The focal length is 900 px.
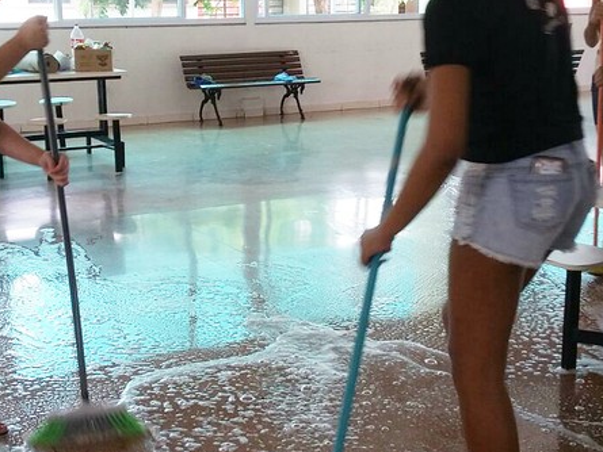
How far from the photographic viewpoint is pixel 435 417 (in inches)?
109

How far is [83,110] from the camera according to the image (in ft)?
30.9

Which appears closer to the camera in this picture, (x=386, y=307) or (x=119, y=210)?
(x=386, y=307)

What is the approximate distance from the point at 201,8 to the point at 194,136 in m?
1.97

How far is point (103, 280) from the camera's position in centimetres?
414

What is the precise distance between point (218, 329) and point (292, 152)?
439cm

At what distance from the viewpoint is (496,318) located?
5.87 ft

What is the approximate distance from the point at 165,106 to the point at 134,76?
48cm

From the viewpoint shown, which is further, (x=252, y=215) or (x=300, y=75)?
(x=300, y=75)

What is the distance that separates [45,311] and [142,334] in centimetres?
53

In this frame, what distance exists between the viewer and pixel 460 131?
1.60 metres

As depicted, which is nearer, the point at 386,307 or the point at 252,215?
the point at 386,307

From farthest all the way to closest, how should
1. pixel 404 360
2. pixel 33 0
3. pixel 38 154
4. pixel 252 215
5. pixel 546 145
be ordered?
pixel 33 0 > pixel 252 215 > pixel 404 360 > pixel 38 154 > pixel 546 145

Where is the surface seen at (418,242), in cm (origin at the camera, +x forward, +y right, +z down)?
(477, 62, 9)

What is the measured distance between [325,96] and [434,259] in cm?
660

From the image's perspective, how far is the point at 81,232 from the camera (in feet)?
16.5

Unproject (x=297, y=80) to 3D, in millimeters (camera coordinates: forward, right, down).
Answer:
(9929, -46, -1612)

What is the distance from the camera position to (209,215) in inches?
212

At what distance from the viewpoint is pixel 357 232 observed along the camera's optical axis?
5.05 m

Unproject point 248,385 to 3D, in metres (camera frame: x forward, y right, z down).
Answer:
(2.99, -0.18, 0.53)

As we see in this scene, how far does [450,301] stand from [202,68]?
8301 mm

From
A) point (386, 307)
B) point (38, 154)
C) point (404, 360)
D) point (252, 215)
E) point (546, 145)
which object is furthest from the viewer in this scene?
point (252, 215)

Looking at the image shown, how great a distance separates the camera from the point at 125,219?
5.31m
